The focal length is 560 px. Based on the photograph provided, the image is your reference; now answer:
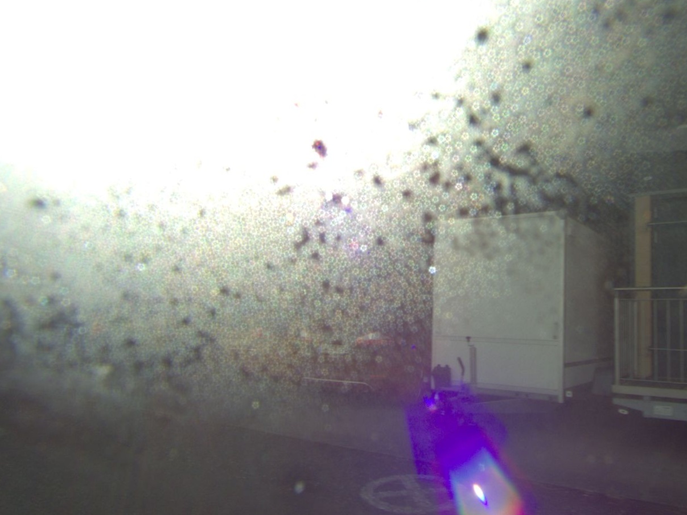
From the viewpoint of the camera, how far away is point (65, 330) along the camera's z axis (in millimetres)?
11419

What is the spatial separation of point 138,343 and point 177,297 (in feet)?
3.96

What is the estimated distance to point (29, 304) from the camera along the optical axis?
43.9 feet

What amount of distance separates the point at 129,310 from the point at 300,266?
14575 millimetres

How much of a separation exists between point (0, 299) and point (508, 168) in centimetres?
1263

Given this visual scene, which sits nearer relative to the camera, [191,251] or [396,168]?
[396,168]

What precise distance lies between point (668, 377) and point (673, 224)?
1594 millimetres

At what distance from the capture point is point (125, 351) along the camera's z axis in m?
11.2

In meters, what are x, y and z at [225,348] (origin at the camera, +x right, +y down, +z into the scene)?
(-2.19, 1.65, 10.56)

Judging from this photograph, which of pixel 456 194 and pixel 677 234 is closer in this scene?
pixel 677 234

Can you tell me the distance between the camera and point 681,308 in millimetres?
5774

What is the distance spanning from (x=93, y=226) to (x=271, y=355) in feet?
60.5

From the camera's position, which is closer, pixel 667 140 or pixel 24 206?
pixel 667 140

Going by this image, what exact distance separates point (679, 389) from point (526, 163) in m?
9.05

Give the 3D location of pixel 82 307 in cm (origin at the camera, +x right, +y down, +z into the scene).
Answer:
(-499, 94, 1109)

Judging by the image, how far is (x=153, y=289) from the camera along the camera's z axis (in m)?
11.7

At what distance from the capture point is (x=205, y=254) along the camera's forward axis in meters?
25.4

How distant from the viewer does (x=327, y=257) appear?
24.8m

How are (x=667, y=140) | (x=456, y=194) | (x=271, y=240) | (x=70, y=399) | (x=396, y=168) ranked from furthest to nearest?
(x=271, y=240)
(x=456, y=194)
(x=396, y=168)
(x=70, y=399)
(x=667, y=140)

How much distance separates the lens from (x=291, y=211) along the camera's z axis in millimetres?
18908

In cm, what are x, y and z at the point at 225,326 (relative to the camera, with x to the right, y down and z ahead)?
(-219, 125, 1058)

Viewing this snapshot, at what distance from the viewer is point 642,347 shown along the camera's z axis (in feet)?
19.4

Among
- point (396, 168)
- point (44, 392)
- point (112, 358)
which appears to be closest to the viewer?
point (44, 392)
